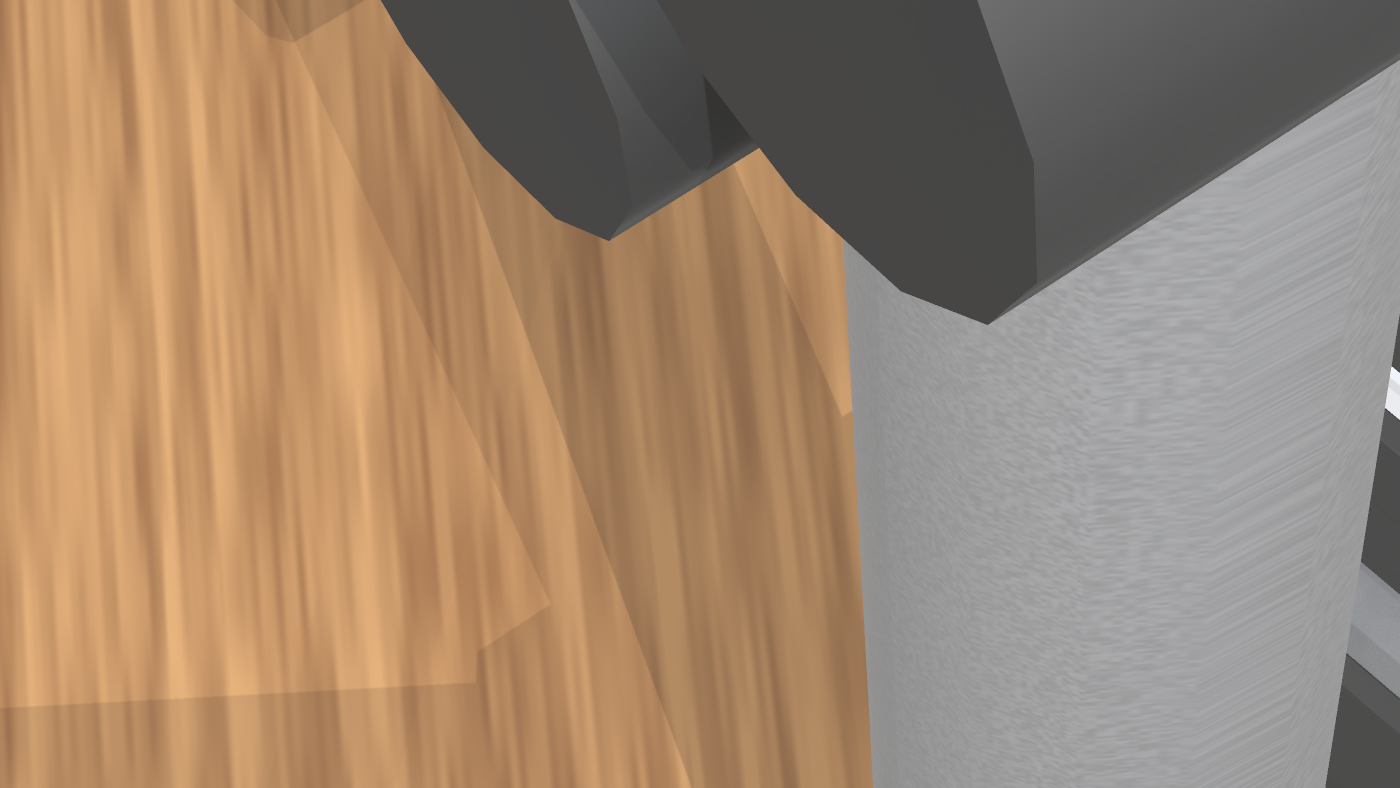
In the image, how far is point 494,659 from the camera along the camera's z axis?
92.1cm

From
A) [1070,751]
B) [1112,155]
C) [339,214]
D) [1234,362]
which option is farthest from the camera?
[339,214]

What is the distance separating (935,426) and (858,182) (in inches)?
3.05

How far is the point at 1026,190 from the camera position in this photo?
389mm

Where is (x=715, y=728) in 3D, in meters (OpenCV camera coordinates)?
(0.003, 0.071, 0.918)

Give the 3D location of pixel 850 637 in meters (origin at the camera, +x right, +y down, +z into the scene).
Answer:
(0.032, 0.052, 0.927)

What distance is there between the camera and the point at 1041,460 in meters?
0.493

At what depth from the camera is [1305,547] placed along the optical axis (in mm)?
521

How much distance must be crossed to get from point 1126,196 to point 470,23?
0.184 m

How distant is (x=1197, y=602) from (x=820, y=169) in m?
0.107

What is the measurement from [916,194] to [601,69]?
119 millimetres

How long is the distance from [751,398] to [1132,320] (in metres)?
0.486

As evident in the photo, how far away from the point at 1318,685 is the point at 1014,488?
0.281 ft

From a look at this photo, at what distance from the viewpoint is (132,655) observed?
0.918 m

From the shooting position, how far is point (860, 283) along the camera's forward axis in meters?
0.501

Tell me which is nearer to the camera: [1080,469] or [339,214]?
[1080,469]

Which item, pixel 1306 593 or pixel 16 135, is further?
pixel 16 135

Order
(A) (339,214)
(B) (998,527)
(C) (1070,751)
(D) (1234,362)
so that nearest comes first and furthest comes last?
(D) (1234,362) → (B) (998,527) → (C) (1070,751) → (A) (339,214)

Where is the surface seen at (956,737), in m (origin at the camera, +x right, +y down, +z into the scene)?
(0.034, 0.045, 0.568)

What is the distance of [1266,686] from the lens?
0.550 metres

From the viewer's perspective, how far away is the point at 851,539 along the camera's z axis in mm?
935

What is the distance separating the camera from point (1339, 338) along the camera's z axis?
480 millimetres
